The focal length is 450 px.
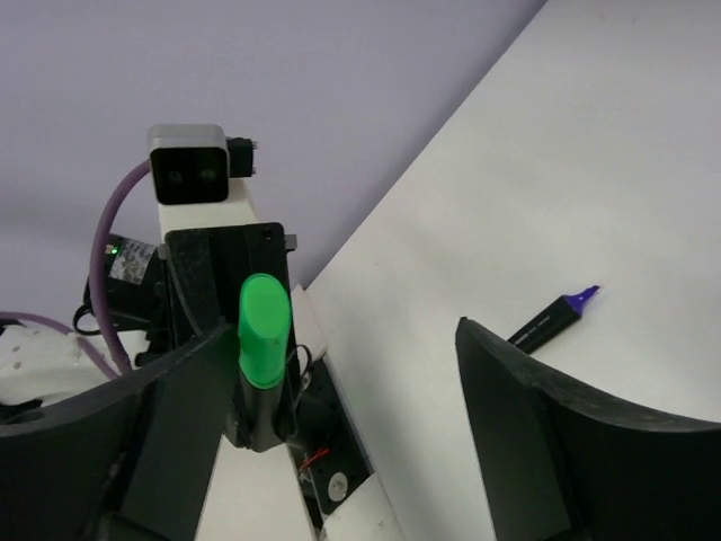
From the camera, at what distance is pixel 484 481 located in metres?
0.12

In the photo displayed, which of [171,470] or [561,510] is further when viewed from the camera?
[171,470]

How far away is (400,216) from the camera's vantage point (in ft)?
2.13

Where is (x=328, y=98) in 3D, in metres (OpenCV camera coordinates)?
(-0.049, -0.250, 0.635)

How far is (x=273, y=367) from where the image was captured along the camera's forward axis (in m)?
0.15

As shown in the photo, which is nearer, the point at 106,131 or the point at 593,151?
the point at 593,151

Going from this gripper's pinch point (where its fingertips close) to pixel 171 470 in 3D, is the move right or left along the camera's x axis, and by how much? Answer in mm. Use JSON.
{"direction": "left", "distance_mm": 36}

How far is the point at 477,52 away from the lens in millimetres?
674

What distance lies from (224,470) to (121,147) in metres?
0.48

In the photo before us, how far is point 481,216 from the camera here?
528mm

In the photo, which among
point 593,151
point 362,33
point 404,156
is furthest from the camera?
point 404,156

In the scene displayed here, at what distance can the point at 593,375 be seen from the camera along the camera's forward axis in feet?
1.15

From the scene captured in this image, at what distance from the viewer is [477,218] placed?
20.95 inches

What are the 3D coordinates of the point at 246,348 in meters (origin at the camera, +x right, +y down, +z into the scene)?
(-0.038, 0.024, 0.145)

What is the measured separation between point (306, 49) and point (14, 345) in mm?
479

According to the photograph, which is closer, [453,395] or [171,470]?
[171,470]

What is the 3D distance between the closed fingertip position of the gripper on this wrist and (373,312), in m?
0.44

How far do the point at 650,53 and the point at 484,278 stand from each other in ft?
0.96

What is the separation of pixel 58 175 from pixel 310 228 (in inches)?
13.83

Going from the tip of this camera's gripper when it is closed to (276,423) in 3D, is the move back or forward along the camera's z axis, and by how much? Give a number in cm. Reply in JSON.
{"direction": "forward", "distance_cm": 3.8}

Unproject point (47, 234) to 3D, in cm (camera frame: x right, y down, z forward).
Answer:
(-42.5, -5.2, 59.5)

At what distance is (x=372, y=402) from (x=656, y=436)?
1.585 ft

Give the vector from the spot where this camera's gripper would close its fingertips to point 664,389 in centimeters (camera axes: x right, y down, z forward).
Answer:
(21.9, 6.3, 16.3)

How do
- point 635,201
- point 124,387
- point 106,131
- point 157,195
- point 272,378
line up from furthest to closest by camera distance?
point 106,131 > point 635,201 > point 157,195 > point 272,378 > point 124,387

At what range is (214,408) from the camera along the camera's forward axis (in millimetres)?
122

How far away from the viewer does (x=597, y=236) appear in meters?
0.41

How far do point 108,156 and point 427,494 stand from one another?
1.811ft
